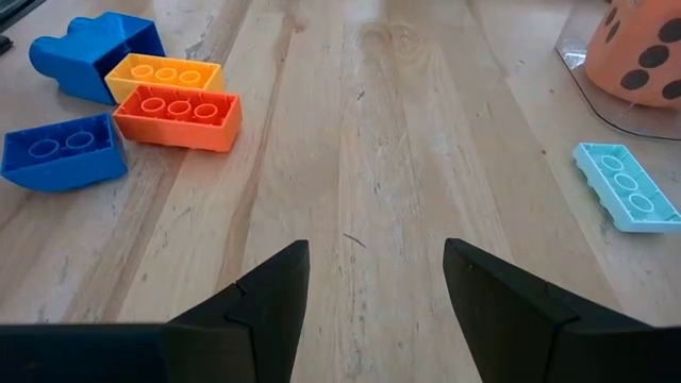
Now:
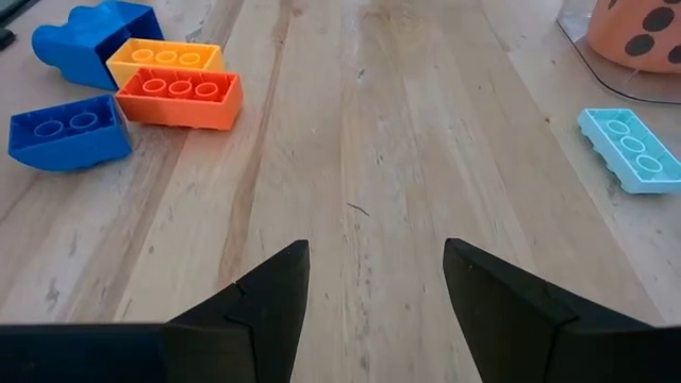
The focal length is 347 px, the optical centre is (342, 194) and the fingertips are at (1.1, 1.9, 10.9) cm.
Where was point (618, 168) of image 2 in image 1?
[611, 205]
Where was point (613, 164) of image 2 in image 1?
[606, 200]
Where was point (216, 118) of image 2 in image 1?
[214, 140]
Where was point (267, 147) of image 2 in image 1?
[265, 171]
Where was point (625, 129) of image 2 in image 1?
[618, 165]
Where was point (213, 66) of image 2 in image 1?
[213, 85]
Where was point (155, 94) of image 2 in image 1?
[154, 114]
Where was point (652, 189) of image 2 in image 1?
[644, 229]
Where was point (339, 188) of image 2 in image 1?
[336, 217]
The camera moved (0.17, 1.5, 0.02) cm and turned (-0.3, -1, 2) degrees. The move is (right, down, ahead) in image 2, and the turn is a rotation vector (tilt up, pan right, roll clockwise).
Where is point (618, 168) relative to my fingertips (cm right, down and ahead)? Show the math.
Same point in image 1: (611, 205)
Lens distortion: small
Corrected for the turn = (611, 205) rotated by (0.3, 1, -2) degrees = (621, 194)
Shift in y = 194 - 168 = 26 px
Pixels from centre = 194 - 194 = 0 px
Depth = (focal length * move down - pixels from centre * move ahead) / shift = (347 * 1.5 - 0 * 0.02) / 26 = (520.5 - 0) / 26 = 520.5 / 26 = 20.0 cm
Right of the camera ≈ 16.2 cm
Down from the camera ≈ -1.5 cm
Offset = (right, down, depth) - fingertips = (16.2, -1.5, 20.0) - (1.1, 1.9, 10.9) = (15.1, -3.4, 9.1) cm
Would closing now pinch that exact spot? no
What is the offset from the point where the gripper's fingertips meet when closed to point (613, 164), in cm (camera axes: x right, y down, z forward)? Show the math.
Same point in image 1: (606, 200)
Lens distortion: small
Corrected for the turn = (606, 200) rotated by (0.3, 1, -2) degrees = (616, 189)
Shift in y = 189 - 164 = 25 px
Pixels from centre = 189 - 194 = -5 px
Depth = (focal length * move down - pixels from centre * move ahead) / shift = (347 * 1.5 - (-5) * 0.02) / 25 = (520.5 - (-0.1)) / 25 = 520.6 / 25 = 20.8 cm
Right of the camera ≈ 16.5 cm
Down from the camera ≈ -1.9 cm
Offset = (right, down, depth) - fingertips = (16.5, -1.9, 20.8) - (1.1, 1.9, 10.9) = (15.4, -3.8, 9.9) cm
Would closing now pinch that exact spot? no
